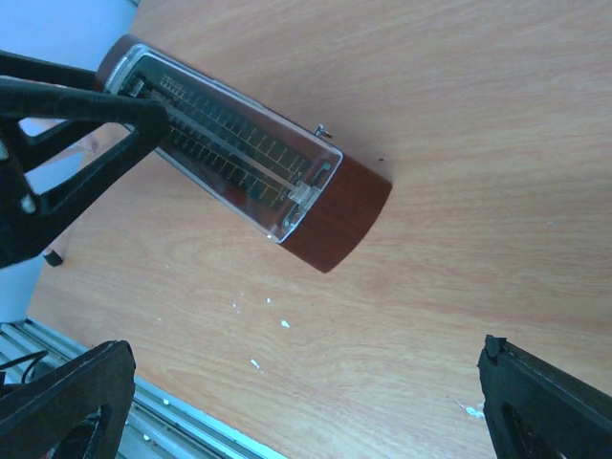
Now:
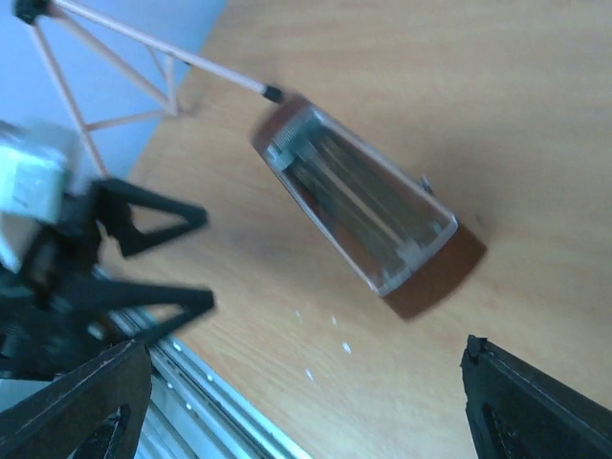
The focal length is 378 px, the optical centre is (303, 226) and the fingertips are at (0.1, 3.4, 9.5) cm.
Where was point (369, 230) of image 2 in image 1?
[254, 178]
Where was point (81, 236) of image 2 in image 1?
out of view
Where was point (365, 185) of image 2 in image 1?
[231, 128]
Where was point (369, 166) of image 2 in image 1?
[224, 102]
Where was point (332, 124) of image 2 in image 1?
[164, 59]
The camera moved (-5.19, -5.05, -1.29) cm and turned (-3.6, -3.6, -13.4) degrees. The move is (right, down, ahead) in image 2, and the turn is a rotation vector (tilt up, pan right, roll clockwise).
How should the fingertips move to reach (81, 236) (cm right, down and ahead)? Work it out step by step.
Match in image 1: out of view, so can't triangulate
Depth ≈ 22.6 cm
Right of the camera = (x - centre x) · depth / focal length = (81 - 303) · 22.6 / 378 = -13.3 cm
Down from the camera = (y - centre y) · depth / focal length = (236 - 226) · 22.6 / 378 = 0.6 cm
Offset = (right, down, depth) - fingertips = (-13.3, 0.6, 22.6) - (0.1, 3.4, 9.5) = (-13.4, -2.8, 13.1) cm
Would the fingertips close on that exact spot? no
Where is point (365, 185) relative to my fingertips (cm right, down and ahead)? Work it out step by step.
Match in image 1: (231, 128)
Lens distortion: small
Corrected for the turn = (231, 128) rotated by (3.6, 3.6, 13.4) degrees = (282, 92)
Shift in y = 92 - 185 = -93 px
Pixels from centre = 92 - 226 = -134 px
Depth = (focal length · move down - pixels from centre · move ahead) / shift = (378 · (-5.05) - (-134) · (-1.29)) / (-93) = (-1908.9 - 172.86) / (-93) = -2081.76 / (-93) = 22.4 cm
Right of the camera = (x - centre x) · depth / focal length = (365 - 303) · 22.4 / 378 = 3.7 cm
Down from the camera = (y - centre y) · depth / focal length = (185 - 226) · 22.4 / 378 = -2.4 cm
Offset = (right, down, depth) - fingertips = (3.7, -2.4, 22.4) - (0.1, 3.4, 9.5) = (3.6, -5.8, 12.9) cm
Would the fingertips close on that exact spot? no
